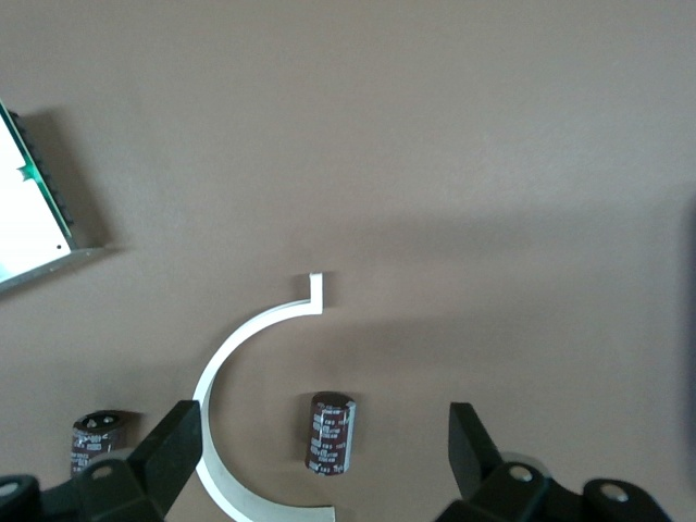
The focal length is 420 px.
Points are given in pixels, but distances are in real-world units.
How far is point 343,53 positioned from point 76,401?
0.294m

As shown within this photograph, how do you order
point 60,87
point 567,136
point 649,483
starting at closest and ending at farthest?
point 60,87, point 567,136, point 649,483

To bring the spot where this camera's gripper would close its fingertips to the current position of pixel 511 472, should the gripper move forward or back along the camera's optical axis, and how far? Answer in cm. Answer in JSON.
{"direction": "back", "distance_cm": 5.9}

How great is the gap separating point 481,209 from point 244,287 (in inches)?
6.87

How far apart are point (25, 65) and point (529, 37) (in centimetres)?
32.8

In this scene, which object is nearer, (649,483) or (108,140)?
(108,140)

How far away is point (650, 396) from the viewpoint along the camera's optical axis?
1.083 feet

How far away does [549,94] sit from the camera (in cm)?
29.7

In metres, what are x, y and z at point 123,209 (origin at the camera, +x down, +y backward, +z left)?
(-0.037, -0.273, 0.148)

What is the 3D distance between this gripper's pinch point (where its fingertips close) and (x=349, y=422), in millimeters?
119

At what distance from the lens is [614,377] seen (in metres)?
0.325

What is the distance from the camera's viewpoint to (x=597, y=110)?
11.92 inches

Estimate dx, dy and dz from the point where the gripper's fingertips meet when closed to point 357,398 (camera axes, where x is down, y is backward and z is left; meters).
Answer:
(0.033, -0.138, -0.014)

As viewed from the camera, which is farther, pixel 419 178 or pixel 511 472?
pixel 419 178

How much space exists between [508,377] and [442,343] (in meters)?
0.059

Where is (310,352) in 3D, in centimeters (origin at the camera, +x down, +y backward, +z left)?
(6.1, -29.5, 2.9)

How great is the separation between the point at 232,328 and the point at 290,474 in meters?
0.115

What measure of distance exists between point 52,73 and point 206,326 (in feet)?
0.607

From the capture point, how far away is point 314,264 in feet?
0.952

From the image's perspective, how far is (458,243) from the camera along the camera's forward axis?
0.300 meters

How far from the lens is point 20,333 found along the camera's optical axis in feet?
0.896

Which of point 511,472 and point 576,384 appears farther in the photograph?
point 576,384

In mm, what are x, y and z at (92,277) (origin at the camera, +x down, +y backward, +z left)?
(8, -275, 170)

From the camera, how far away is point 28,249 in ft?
0.768

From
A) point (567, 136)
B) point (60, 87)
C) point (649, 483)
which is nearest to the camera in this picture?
point (60, 87)

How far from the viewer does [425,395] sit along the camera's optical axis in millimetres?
308

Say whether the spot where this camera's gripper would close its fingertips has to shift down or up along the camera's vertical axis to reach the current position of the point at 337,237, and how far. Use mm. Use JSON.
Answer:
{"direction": "up", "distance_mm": 81}
